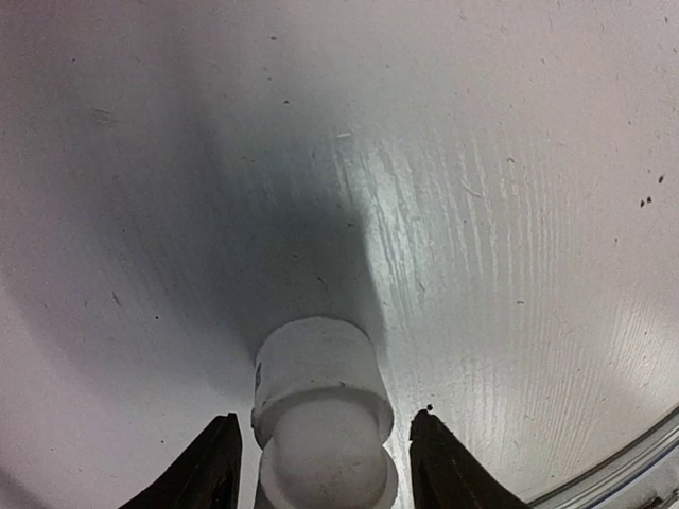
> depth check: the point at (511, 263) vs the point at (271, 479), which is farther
the point at (511, 263)
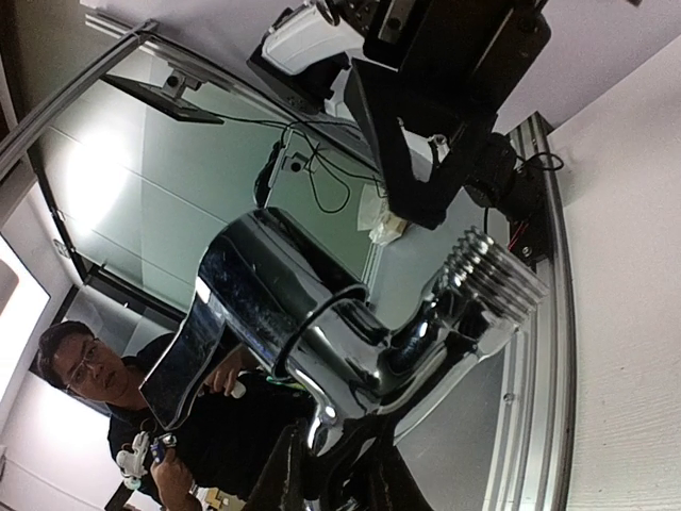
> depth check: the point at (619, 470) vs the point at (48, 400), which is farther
the point at (48, 400)
